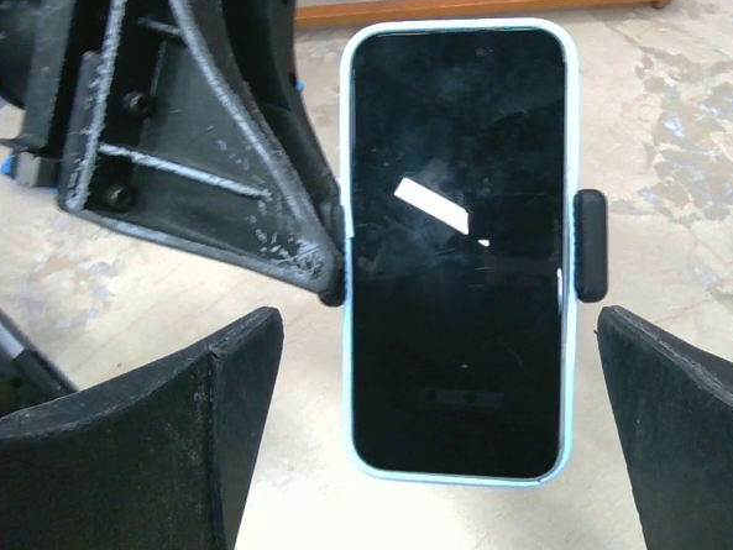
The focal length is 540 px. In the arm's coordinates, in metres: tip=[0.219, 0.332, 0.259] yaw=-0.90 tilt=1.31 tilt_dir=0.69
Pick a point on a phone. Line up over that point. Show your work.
Phone: pixel (459, 87)
Spot straight below the gripper: (448, 343)
Gap right in the image ~ 0.008 m
Gap up in the image ~ 0.076 m
Image right, in the arm's axes = (cos(yaw), sin(yaw)) = (cos(-0.90), sin(-0.90)) = (0.622, -0.783)
Image up, in the arm's axes = (-sin(yaw), cos(yaw)) = (0.783, 0.622)
Move = gap right * image right + gap up * image up = 0.008 * (0.622, -0.783) + 0.076 * (0.783, 0.622) = (0.064, 0.041) m
New position = tip + move = (0.219, 0.332) + (0.064, 0.041) = (0.283, 0.373) m
Length of the move = sqrt(0.064**2 + 0.041**2) = 0.076 m
Lined up to begin with (within 0.02 m)? 0.076 >= 0.02, so no
